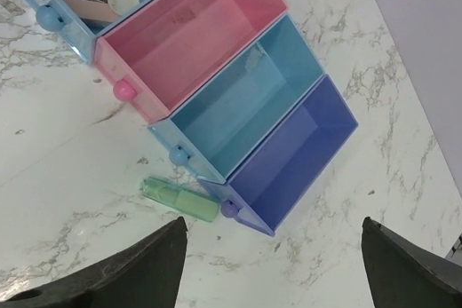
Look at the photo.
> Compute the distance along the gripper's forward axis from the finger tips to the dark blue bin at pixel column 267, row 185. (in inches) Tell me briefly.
About 7.3 in along the axis.
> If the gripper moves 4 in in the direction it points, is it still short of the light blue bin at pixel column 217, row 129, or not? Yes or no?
yes
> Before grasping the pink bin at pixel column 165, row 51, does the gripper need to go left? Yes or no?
yes
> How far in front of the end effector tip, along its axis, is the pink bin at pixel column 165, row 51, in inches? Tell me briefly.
Approx. 9.6 in.
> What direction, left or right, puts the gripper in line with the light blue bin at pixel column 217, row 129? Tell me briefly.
Confirmed: left.
